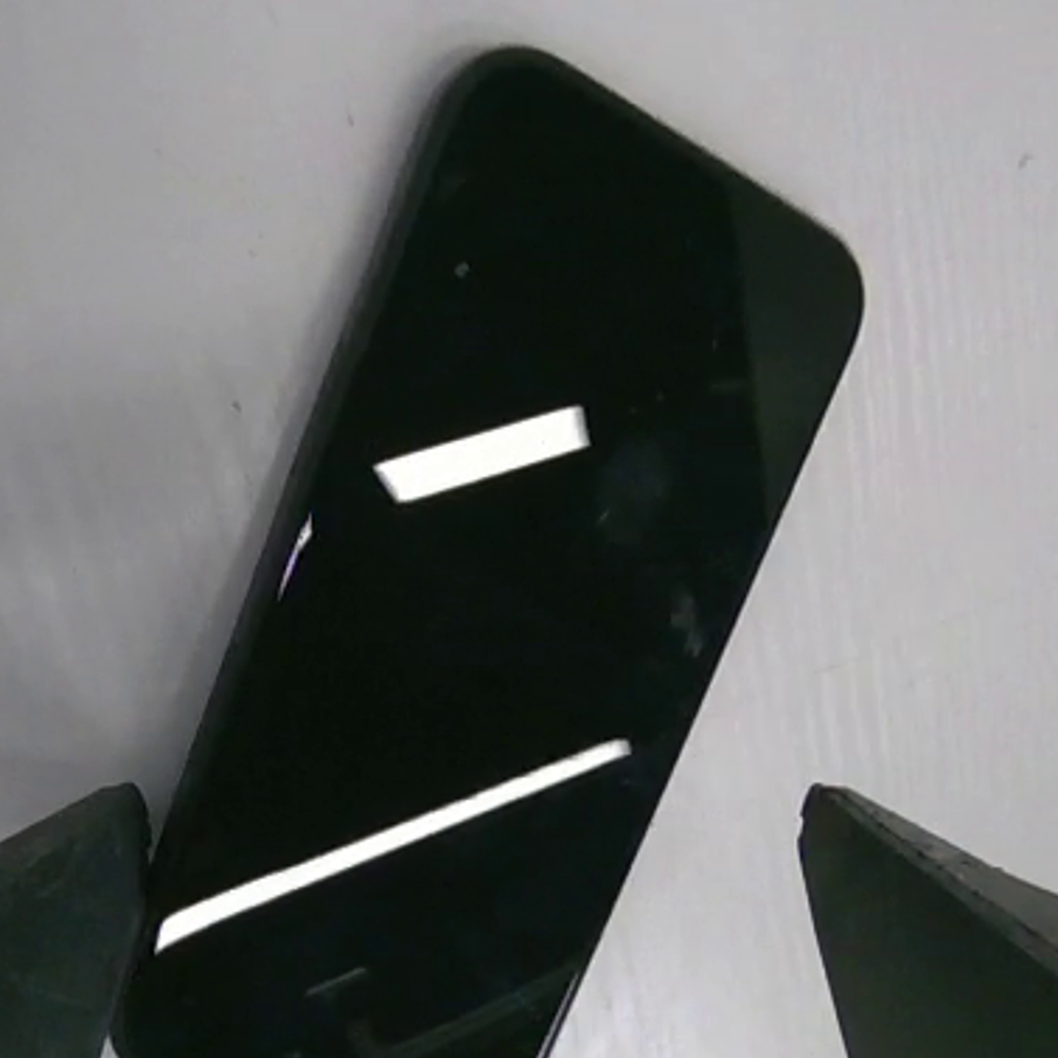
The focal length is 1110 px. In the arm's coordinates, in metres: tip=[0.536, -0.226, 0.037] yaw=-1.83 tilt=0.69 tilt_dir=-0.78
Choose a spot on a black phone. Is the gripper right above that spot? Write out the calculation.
Black phone: at (492, 593)
Where the gripper would land: (448, 784)
Offset right in the image ≈ 0.007 m
Offset up in the image ≈ 0.028 m
Image right, in the arm's axes = (cos(yaw), sin(yaw)) = (cos(-1.83), sin(-1.83)) = (-0.256, -0.967)
Image up, in the arm's axes = (-sin(yaw), cos(yaw)) = (0.967, -0.256)
Move = offset right × image right + offset up × image up = 0.007 × (-0.256, -0.967) + 0.028 × (0.967, -0.256) = (0.025, -0.014) m
Target = tip + move = (0.536, -0.226) + (0.025, -0.014) = (0.561, -0.240) m
Distance to move = √(0.025² + (-0.014)²) = 0.029 m
Lined up (within 0.02 m)? 0.029 ≥ 0.02, so no
